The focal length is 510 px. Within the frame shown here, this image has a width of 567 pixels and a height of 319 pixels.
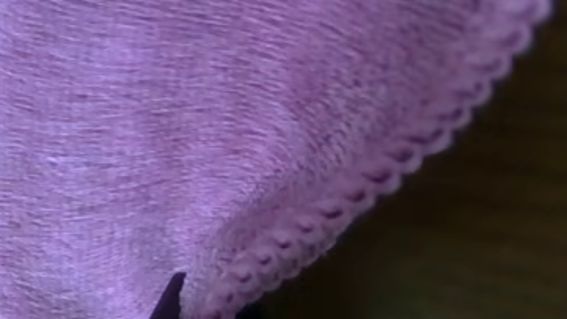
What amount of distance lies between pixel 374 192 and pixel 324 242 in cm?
1.3

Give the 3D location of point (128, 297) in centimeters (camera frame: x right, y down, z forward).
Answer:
(-3.3, 2.9, 10.7)

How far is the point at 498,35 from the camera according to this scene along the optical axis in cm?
7.6

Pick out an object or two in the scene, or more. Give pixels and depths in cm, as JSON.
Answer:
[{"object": "cloth", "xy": [102, 52], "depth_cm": 9.5}]

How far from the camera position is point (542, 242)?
0.082 meters

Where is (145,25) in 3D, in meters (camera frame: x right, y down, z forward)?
(-0.026, -0.025, 0.091)

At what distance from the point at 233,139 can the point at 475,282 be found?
0.045 m

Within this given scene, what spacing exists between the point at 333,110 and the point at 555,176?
0.033 meters

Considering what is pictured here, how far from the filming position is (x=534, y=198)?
8.1cm

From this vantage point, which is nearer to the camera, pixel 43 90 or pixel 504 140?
pixel 504 140

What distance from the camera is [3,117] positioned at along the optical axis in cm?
10.5

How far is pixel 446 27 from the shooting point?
0.257 ft

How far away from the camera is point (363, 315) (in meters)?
0.094

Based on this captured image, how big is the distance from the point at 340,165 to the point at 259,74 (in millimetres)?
20

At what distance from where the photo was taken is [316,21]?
3.27 inches

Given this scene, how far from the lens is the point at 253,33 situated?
8.6 cm

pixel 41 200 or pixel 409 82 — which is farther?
pixel 41 200
